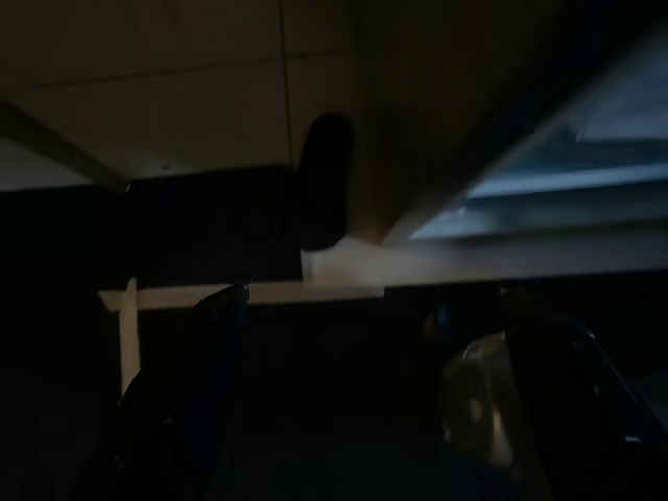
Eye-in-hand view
1. Estimate depth: pixel (271, 481). In millimetres, please. Reply in plain English.
Maybe 632 mm.
2. So how far away from us is pixel (93, 168) in this picture in millimetres? Reply in plain English.
The camera is 579 mm from pixel (93, 168).
3. Give the depth of pixel (249, 262) relative to the camera. In millimetres, please. Reply in plain English.
640 mm from the camera.
4. In this photo, does pixel (304, 108) lie less than 1000 mm from the point the shot was taken from? Yes or no?
Yes.
5. Determine whether pixel (307, 90) is located at a distance greater than 1300 mm from the camera. Yes or no?
No.
